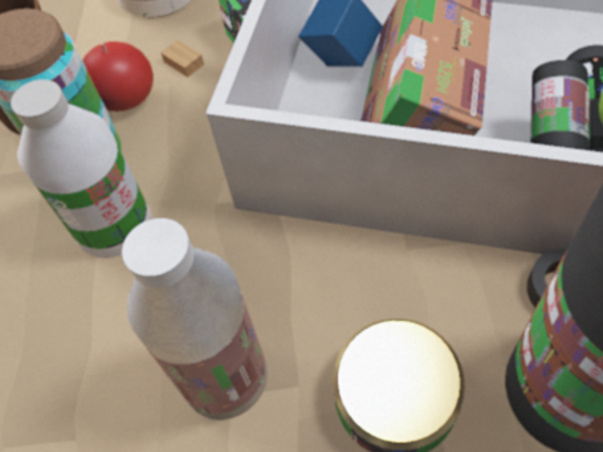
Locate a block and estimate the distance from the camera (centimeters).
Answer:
(341,31), 55.0 centimeters

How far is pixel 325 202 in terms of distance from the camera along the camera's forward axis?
1.631ft

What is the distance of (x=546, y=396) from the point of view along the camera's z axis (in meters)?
0.371

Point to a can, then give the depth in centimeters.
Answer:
(398, 389), 41.4 centimeters

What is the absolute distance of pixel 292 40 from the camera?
1.959 feet

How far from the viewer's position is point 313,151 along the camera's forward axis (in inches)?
17.50

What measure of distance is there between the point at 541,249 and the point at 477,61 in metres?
0.153

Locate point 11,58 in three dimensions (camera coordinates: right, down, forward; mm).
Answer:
(-197, -114, 446)

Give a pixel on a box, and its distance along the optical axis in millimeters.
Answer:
[435,49], 457 millimeters

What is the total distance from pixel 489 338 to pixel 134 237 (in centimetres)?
27.3

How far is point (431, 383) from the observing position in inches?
16.30

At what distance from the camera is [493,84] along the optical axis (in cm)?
58.3

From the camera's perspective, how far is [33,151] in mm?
424

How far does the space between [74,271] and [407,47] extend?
1.009 ft

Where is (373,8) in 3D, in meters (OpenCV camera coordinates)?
(0.074, -0.225, 0.648)

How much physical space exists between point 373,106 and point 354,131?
10.0 centimetres

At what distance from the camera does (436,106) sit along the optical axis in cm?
43.2
